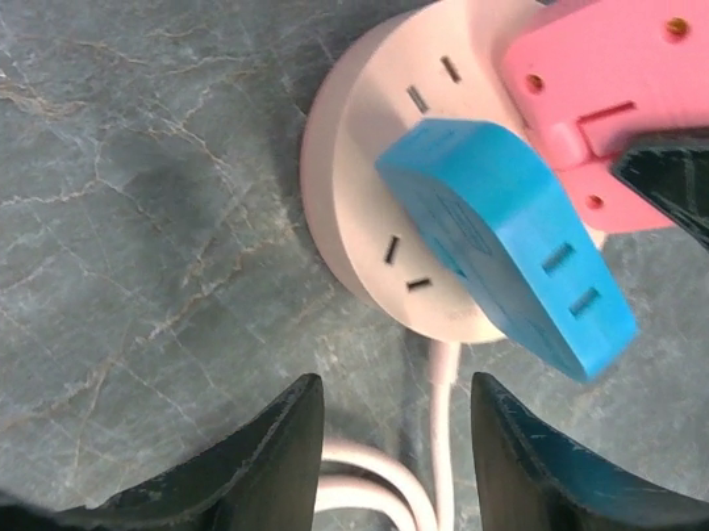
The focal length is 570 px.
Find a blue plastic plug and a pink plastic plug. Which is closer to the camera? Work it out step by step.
Blue plastic plug: at (472, 183), depth ≈ 10.6 cm
Pink plastic plug: at (624, 69), depth ≈ 13.2 cm
Comparison: 10.6 < 13.2
Closer to the camera: blue plastic plug
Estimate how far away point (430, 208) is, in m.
0.13
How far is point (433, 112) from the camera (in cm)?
15.2
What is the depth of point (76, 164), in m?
0.14
